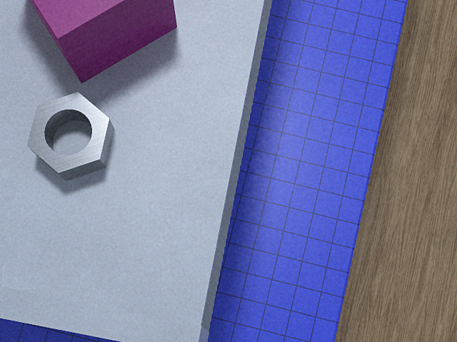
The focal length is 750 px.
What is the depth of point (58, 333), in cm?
59.2
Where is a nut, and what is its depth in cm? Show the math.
Position in the image: (62, 115)
Opposite edges: (37, 106), (106, 165)
Size in pixels = sqrt((106 - 37)^2 + (165 - 106)^2) = 91 px
Actual size ≈ 4.7 cm
Distance = focal length * actual size / size in pixels = 750 * 4.7 / 91 = 38.7 cm
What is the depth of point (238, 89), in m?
0.416
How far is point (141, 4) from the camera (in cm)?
37.4
